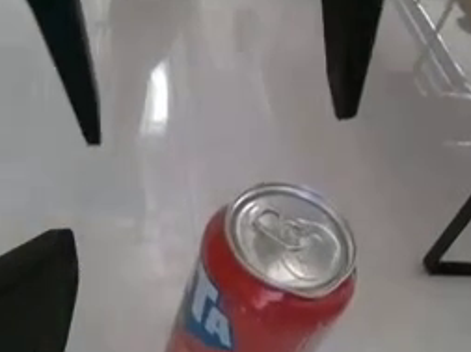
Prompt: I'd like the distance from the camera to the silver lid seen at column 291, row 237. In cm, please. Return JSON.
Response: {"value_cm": 23.6}

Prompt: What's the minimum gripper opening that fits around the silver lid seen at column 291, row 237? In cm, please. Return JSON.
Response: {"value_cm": 5.0}

